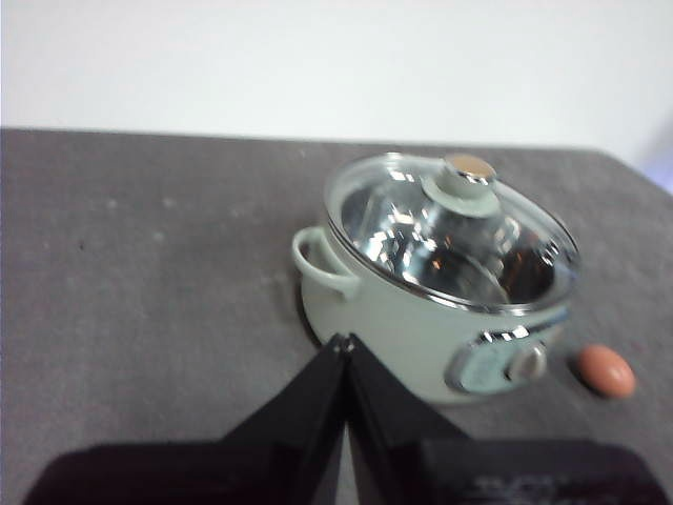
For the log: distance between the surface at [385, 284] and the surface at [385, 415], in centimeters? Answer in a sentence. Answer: The distance of the surface at [385, 284] from the surface at [385, 415] is about 27.2cm.
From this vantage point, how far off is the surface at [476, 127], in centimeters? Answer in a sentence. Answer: From the viewpoint of this photo, the surface at [476, 127] is 96.2cm away.
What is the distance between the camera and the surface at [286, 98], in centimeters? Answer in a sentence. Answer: The surface at [286, 98] lies at roughly 78.9cm from the camera.
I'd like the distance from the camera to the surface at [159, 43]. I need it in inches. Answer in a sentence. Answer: The depth of the surface at [159, 43] is 26.5in.
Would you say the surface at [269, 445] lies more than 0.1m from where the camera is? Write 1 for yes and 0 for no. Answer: 0
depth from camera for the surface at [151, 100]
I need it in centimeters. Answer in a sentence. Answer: The distance from the camera to the surface at [151, 100] is 72.0cm.
